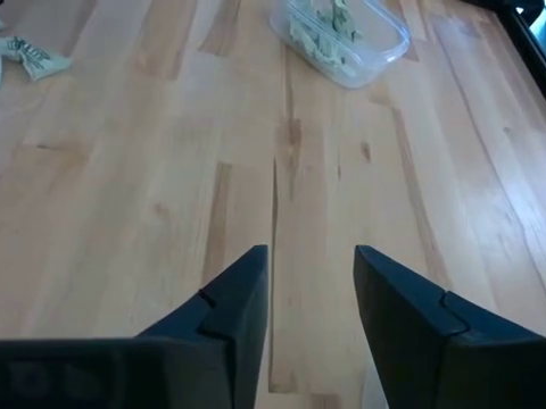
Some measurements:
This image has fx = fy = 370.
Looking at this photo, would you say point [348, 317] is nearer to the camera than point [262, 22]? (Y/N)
Y
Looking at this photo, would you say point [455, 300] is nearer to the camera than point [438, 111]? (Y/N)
Y
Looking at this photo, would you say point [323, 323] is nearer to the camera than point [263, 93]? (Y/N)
Y
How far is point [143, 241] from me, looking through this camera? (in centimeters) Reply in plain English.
Looking through the camera, point [143, 241] is about 23.4 cm away.
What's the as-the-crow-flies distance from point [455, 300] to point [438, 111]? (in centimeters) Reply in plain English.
Between point [455, 300] and point [438, 111], the distance is 36.5 cm.
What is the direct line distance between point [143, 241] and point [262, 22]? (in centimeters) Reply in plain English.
The real-world distance between point [143, 241] and point [262, 22] is approximately 28.1 cm.
